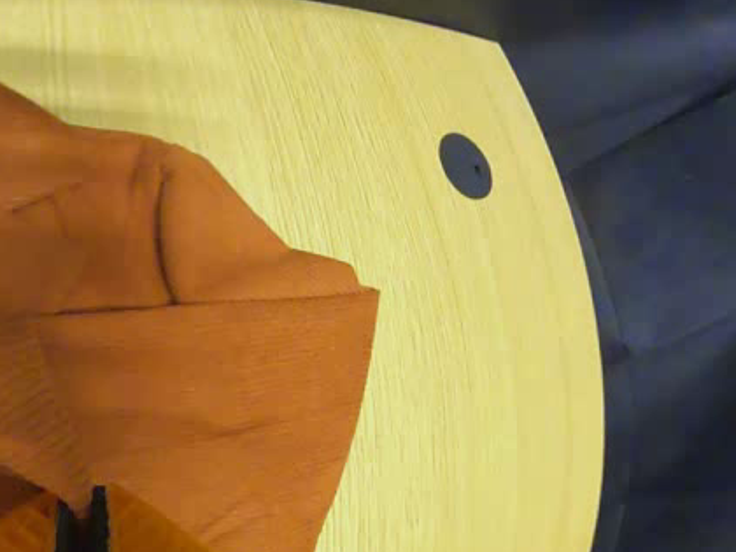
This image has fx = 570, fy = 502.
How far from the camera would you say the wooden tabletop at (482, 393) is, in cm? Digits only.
36.3
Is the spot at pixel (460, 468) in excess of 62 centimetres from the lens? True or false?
false
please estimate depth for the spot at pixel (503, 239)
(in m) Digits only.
0.418
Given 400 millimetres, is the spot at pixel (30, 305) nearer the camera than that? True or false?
true
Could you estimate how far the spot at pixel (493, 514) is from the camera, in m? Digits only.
0.358
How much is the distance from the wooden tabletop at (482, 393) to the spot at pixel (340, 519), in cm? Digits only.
13.3
